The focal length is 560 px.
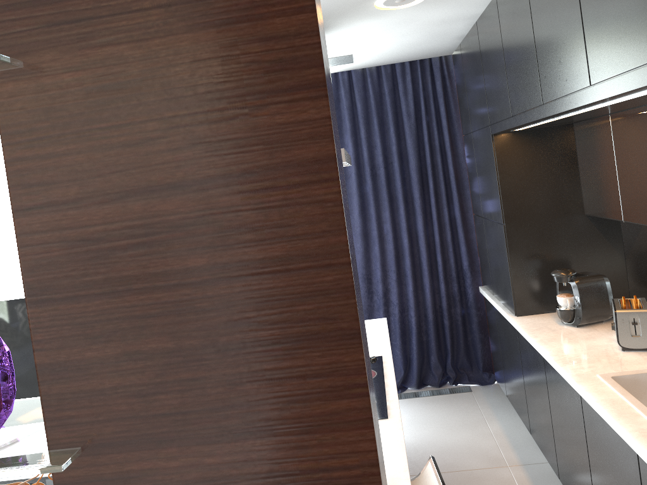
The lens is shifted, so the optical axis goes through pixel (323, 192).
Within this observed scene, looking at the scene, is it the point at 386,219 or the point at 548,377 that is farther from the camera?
the point at 386,219

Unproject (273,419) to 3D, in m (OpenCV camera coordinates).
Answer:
(-0.04, 0.18, 0.45)

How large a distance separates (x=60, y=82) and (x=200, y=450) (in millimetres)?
324

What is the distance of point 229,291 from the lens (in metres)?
0.45

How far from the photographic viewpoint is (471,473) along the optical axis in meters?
3.11

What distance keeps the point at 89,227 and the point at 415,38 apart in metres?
3.37

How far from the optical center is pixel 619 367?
7.88 feet

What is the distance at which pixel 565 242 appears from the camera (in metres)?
3.32

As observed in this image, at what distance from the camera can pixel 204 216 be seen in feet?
1.48

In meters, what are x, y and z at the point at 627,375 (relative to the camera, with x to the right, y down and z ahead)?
(1.26, 0.76, 2.31)

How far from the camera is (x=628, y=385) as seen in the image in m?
2.31

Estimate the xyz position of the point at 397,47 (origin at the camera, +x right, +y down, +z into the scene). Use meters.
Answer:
(0.50, -0.98, 3.77)

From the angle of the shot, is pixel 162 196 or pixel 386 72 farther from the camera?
pixel 386 72

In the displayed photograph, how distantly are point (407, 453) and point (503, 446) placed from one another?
1.88 ft

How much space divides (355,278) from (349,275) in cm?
3

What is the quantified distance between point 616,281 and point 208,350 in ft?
11.2

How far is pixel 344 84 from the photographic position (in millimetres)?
4346

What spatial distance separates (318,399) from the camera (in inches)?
17.7

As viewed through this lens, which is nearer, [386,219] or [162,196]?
[162,196]

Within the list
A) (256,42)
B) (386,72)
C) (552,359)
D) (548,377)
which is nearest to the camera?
(256,42)

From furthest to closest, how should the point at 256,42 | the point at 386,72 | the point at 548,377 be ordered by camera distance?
the point at 386,72 > the point at 548,377 > the point at 256,42

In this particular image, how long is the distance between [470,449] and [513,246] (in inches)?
49.4

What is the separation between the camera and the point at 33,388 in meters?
3.30
